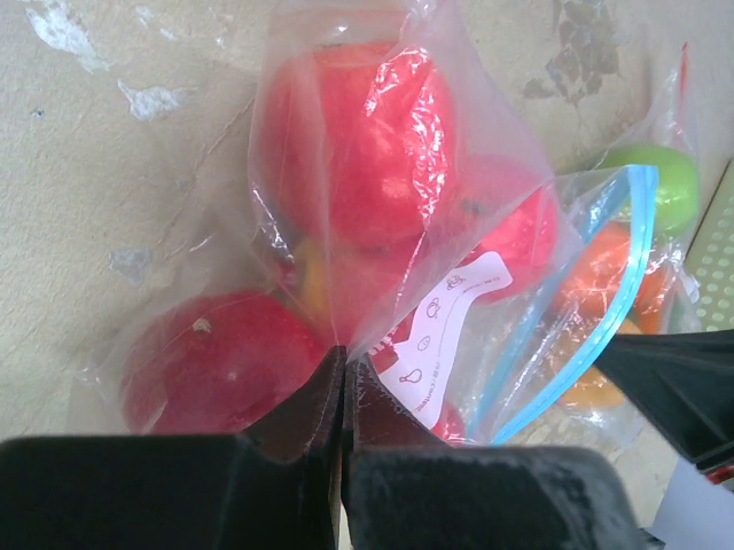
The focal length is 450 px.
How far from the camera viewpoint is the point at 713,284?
1.536 feet

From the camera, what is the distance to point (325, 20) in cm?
21.1

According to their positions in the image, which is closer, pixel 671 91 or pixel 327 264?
pixel 327 264

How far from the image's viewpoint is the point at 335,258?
0.564 feet

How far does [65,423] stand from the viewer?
7.68 inches

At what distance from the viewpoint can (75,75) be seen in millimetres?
169

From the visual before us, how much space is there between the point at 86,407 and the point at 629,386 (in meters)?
0.28

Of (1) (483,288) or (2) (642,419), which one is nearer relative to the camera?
(1) (483,288)

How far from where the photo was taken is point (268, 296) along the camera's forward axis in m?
0.20

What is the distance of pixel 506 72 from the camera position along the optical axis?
0.953 ft

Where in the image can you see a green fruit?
(671,183)

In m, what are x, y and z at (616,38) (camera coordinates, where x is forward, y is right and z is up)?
(0.347, 0.192, 0.189)

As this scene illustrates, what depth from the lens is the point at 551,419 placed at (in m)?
0.42

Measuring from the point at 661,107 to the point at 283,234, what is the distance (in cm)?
39.0

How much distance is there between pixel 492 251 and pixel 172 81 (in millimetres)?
155

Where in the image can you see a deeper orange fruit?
(608,270)

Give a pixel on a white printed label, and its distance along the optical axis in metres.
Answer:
(442, 325), 0.187 metres

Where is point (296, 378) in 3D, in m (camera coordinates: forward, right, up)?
(0.165, -0.028, -0.037)

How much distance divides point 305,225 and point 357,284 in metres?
0.04
